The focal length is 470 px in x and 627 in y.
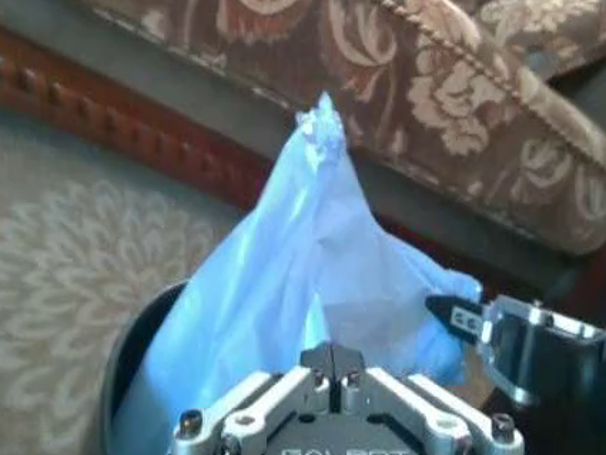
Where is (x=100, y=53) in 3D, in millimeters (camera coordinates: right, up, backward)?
(-300, 194, -684)

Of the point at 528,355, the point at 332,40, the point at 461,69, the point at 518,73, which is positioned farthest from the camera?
the point at 518,73

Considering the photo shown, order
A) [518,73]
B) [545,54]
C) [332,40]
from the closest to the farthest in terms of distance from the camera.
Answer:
[332,40] → [518,73] → [545,54]

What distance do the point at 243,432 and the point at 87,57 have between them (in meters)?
0.672

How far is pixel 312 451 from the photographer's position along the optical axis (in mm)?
130

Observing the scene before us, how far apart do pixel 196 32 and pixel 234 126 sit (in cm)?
18.7

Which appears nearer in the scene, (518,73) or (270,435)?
(270,435)

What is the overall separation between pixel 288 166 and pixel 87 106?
0.551 metres

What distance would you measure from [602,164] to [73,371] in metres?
1.009

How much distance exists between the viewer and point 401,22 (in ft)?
2.279

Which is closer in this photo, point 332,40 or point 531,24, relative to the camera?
point 332,40

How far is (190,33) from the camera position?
611 millimetres

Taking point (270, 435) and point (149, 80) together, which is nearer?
point (270, 435)

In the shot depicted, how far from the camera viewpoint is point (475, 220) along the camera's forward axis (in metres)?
0.998

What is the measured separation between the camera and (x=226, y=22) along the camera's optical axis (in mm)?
616

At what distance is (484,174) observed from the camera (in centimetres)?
83.6

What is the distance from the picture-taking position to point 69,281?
0.649 m

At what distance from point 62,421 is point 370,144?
20.08 inches

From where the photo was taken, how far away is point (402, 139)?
0.756 metres

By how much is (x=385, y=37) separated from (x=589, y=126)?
557mm

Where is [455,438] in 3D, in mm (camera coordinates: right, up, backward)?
(40, -42, -123)

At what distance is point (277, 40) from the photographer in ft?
2.114

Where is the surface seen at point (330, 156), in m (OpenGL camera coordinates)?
(0.016, 0.031, -0.266)
